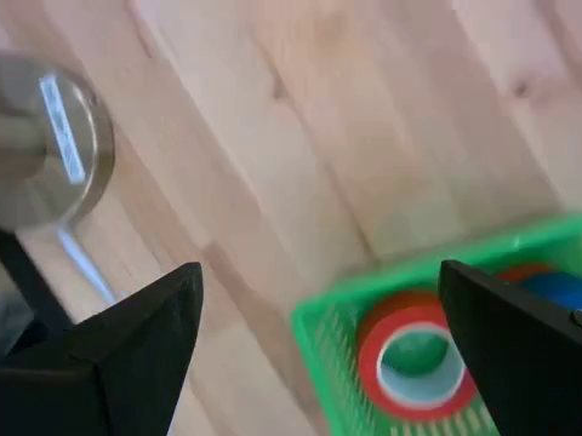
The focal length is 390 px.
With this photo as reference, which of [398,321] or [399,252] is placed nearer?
[398,321]

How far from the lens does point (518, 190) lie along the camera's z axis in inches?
7.87

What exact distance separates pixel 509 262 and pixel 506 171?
47 mm

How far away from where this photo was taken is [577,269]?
0.197 m

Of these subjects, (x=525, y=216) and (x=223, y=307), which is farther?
(x=223, y=307)

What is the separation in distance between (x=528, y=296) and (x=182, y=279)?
0.249ft

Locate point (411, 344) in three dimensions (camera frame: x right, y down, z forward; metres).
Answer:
(0.064, 0.068, 0.211)

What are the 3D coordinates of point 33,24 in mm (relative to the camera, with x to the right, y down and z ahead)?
(-146, -110, 223)

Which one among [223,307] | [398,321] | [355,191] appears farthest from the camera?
[223,307]

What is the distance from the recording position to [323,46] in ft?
0.662

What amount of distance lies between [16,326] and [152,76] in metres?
0.183

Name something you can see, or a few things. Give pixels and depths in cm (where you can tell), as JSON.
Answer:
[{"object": "green basket", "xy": [432, 275]}, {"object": "red roll", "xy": [417, 353], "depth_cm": 21.0}]

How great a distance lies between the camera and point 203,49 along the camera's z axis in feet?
0.692

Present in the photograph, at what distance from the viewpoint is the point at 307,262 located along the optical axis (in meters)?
0.222

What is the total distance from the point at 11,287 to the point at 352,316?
215mm

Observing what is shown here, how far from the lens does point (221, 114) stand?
0.215 m

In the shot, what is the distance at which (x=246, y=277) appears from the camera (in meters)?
0.228

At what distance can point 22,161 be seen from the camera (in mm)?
202
